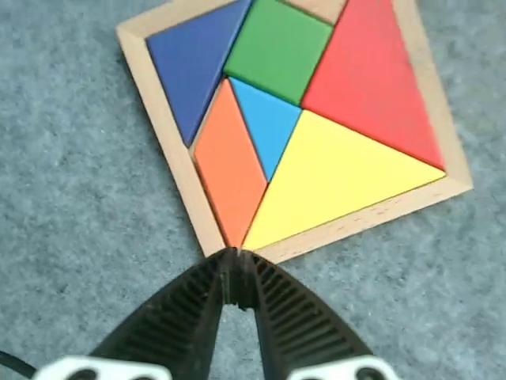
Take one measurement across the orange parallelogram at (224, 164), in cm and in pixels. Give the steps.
Physical span ≈ 2.6 cm
Endpoints: (200, 174), (256, 153)
Apparent span = √((256 − 200)² + (174 − 153)²) = 60 px
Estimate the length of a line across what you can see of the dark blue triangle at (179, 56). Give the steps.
Physical span ≈ 3.4 cm
Endpoints: (147, 43), (222, 74)
Apparent span = √((222 − 147)² + (74 − 43)²) = 81 px
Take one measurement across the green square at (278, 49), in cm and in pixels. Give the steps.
Physical span ≈ 3.5 cm
Endpoints: (239, 32), (316, 66)
Apparent span = √((316 − 239)² + (66 − 32)²) = 84 px
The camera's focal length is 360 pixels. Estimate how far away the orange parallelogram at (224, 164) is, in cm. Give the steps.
Depth = focal length × physical span / apparent span = 360 × 2.6 / 60 = 15.6 cm
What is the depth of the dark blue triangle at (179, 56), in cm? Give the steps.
Depth = focal length × physical span / apparent span = 360 × 3.4 / 81 = 15.1 cm
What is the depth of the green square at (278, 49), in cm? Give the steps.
Depth = focal length × physical span / apparent span = 360 × 3.5 / 84 = 15.0 cm
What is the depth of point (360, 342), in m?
0.084
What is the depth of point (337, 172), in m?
0.153
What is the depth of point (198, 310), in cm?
9.4
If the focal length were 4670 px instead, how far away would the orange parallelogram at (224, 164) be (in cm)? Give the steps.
Depth = focal length × physical span / apparent span = 4670 × 2.6 / 60 = 202.4 cm
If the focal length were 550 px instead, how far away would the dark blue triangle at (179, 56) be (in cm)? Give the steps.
Depth = focal length × physical span / apparent span = 550 × 3.4 / 81 = 23.1 cm
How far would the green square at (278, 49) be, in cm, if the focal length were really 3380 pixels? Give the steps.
Depth = focal length × physical span / apparent span = 3380 × 3.5 / 84 = 140.8 cm
